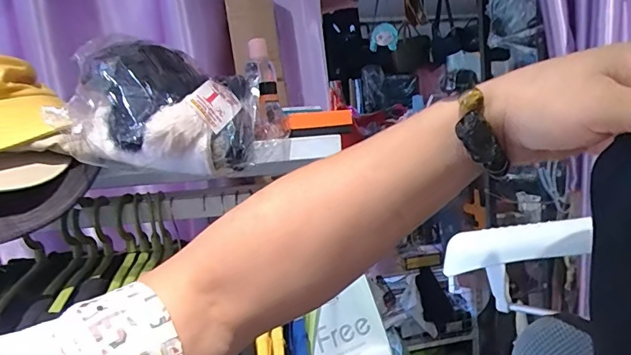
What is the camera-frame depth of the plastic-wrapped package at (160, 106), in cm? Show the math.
Opposite edges: (42, 110), (253, 130)
Actual size across the line of sight ≈ 25.6 cm
Size in pixels = √((253 − 42)² + (130 − 110)²) = 212 px
Focal length ≈ 440 px
Depth = focal length × actual size / size in pixels = 440 × 25.6 / 212 = 53.1 cm
